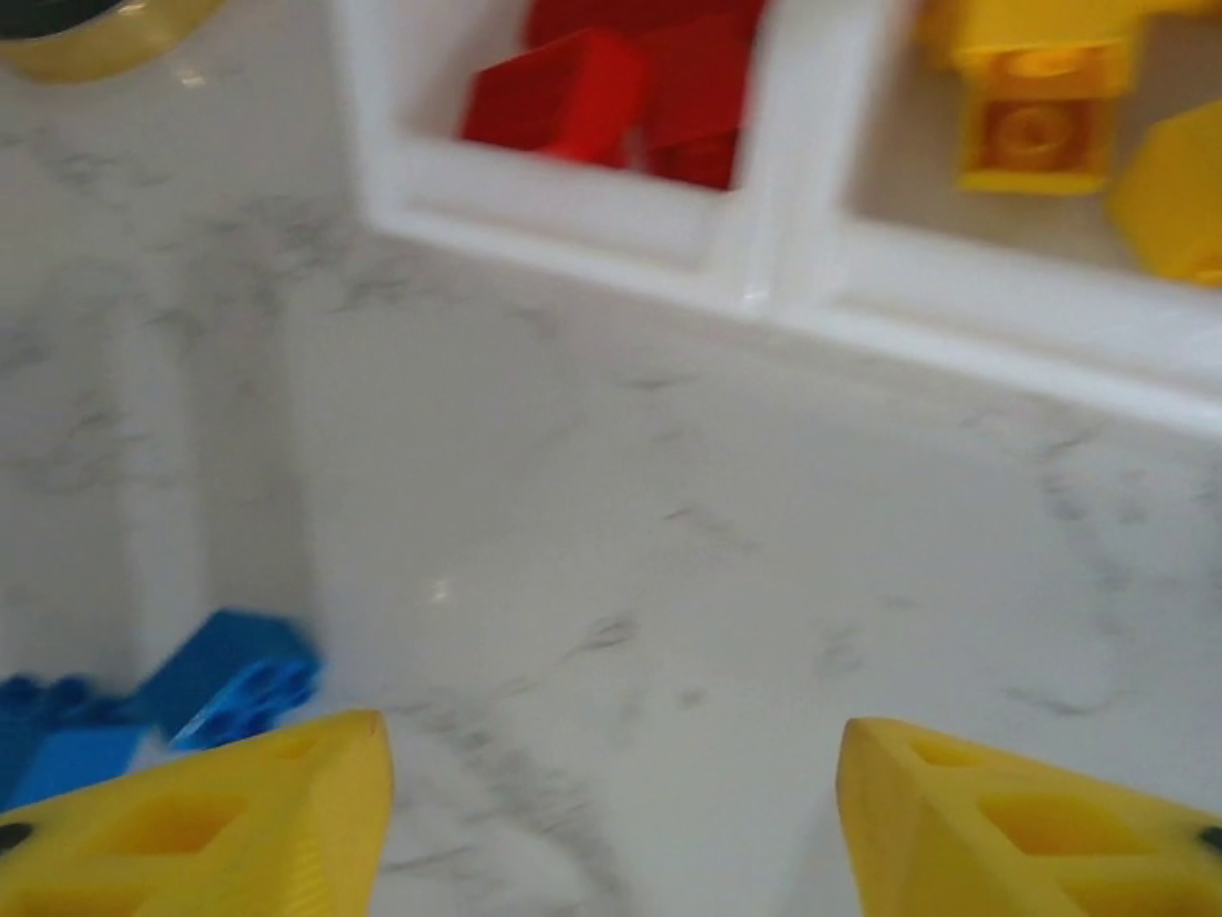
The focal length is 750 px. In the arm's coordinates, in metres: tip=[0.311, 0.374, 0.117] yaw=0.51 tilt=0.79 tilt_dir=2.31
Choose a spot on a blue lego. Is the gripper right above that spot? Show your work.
Blue lego: pixel (249, 667)
Spot straight below the gripper: (707, 741)
Gap right in the picture ≈ -0.109 m
Gap up in the picture ≈ 0.016 m
Picture right, in the arm's axes = (cos(yaw), sin(yaw)) = (cos(0.51), sin(0.51)) = (0.873, 0.488)
Picture up, in the arm's axes = (-sin(yaw), cos(yaw)) = (-0.488, 0.873)
Move = gap right * picture right + gap up * picture up = -0.109 * (0.873, 0.488) + 0.016 * (-0.488, 0.873) = (-0.103, -0.039) m
Target = tip + move = (0.311, 0.374) + (-0.103, -0.039) = (0.208, 0.335) m
Distance to move = sqrt((-0.103)^2 + (-0.039)^2) = 0.110 m
Lined up (within 0.02 m)? 0.110 >= 0.02, so no
